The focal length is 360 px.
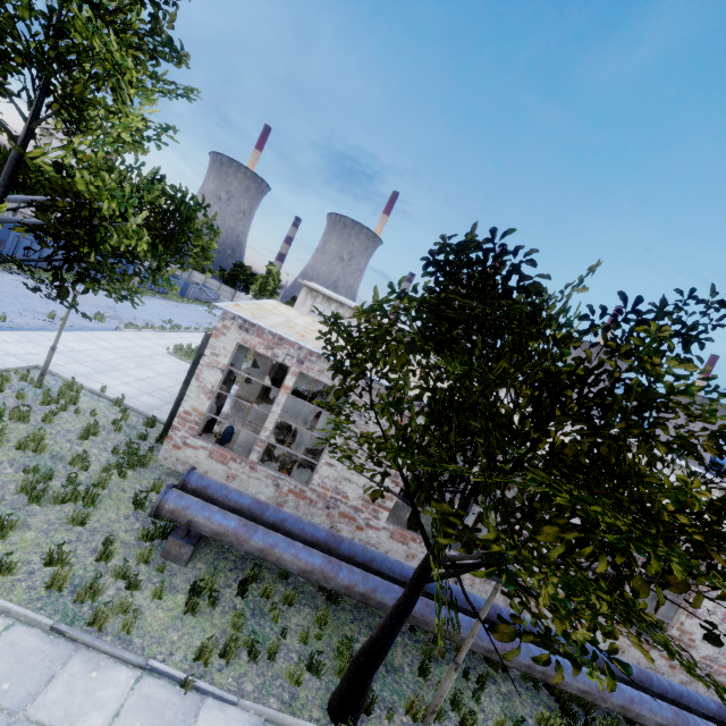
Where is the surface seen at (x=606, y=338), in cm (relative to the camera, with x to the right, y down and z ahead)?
(338, -34, 504)

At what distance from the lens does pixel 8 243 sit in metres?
24.4

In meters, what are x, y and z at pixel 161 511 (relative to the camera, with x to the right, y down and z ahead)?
(-4.15, 3.05, 7.48)

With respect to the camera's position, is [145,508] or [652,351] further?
[145,508]

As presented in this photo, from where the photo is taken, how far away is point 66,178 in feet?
24.0

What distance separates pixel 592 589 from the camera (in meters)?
3.35

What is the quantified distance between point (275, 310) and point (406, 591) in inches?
415

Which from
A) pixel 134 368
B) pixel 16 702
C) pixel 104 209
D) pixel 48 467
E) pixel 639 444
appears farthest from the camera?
pixel 134 368

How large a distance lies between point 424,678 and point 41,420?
38.3 feet

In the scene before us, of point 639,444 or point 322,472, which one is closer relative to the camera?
point 639,444

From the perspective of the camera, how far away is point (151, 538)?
7.85 meters

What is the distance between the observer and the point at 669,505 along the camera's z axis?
3.20 meters

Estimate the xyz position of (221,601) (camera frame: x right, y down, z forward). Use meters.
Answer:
(-2.82, 4.77, 7.26)

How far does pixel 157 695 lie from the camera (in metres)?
5.27

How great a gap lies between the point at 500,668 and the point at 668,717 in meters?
3.61

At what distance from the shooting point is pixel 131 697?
5.12m

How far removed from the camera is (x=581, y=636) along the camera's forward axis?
387 cm

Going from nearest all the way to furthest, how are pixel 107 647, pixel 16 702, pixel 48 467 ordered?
pixel 16 702 < pixel 107 647 < pixel 48 467

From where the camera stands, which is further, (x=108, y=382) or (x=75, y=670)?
(x=108, y=382)

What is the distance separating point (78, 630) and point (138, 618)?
0.80 meters

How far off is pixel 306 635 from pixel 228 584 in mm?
1942

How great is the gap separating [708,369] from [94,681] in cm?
911

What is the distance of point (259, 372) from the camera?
19.5 meters
